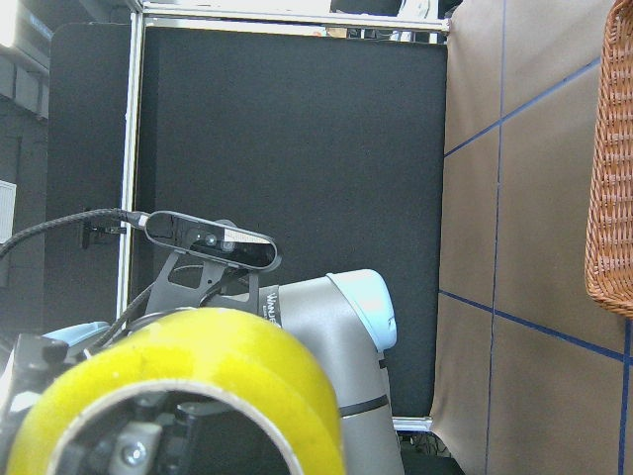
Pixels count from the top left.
**Where along the depth axis is the point at (403, 89), counting from the camera?**
1366 mm.

**How far is the point at (474, 382) from me, looking through this camera?**
1046 mm.

**Distance of the point at (137, 66) from the lens?**
1312 mm.

**From where this photo was taken, how far away is the point at (563, 394)?**
689 mm.

**Camera-wise, the point at (507, 405) or the point at (117, 165), which is closer?**
The point at (507, 405).

